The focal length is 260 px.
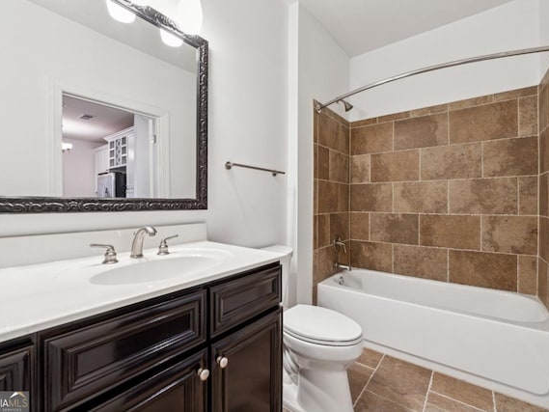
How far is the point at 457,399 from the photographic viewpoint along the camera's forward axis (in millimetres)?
1455

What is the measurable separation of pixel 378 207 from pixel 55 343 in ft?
8.20

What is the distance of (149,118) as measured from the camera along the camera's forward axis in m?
1.20

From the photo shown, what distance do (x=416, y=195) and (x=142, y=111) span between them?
2240 mm

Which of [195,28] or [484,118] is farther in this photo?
[484,118]

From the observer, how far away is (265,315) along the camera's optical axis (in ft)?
3.24

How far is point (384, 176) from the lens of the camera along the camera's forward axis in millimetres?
2489

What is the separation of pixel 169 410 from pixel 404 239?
2.27 metres

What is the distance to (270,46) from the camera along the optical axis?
1.83 meters

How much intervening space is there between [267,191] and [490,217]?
178cm

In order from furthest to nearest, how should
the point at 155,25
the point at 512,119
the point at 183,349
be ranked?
1. the point at 512,119
2. the point at 155,25
3. the point at 183,349

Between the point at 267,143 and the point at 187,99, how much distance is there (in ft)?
2.09

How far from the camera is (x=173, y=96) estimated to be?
128 cm

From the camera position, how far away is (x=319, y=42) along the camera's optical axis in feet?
7.26

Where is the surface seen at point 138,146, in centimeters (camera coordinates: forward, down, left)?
(117, -27, 61)

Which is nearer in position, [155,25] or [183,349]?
[183,349]

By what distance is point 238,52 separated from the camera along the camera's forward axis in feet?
5.22

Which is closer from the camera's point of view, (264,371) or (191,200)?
(264,371)

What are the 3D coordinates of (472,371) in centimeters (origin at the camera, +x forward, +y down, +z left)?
(157, 101, -121)

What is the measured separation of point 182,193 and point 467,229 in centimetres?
223

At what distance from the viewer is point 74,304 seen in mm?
553

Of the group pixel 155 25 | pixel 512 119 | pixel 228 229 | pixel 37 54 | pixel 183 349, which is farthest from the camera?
pixel 512 119

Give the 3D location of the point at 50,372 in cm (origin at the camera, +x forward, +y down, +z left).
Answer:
(51, 33, 44)
